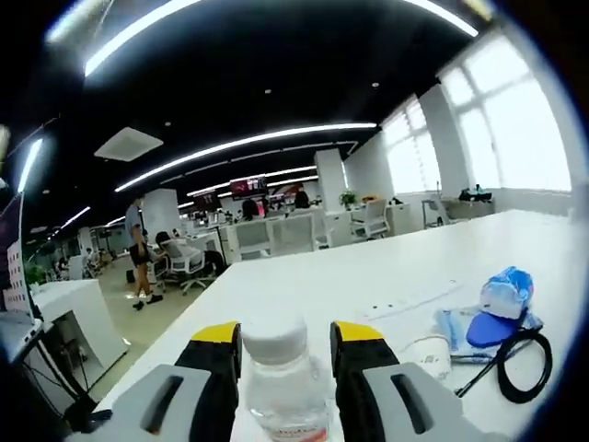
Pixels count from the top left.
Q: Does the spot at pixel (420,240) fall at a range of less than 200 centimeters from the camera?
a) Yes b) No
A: a) Yes
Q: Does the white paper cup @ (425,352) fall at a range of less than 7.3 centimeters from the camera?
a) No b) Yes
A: a) No
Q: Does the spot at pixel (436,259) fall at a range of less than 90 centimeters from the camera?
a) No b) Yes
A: b) Yes
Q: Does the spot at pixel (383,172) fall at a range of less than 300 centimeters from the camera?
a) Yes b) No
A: b) No
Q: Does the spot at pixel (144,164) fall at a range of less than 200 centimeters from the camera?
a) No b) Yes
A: a) No
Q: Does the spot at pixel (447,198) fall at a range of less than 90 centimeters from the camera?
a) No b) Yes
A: a) No
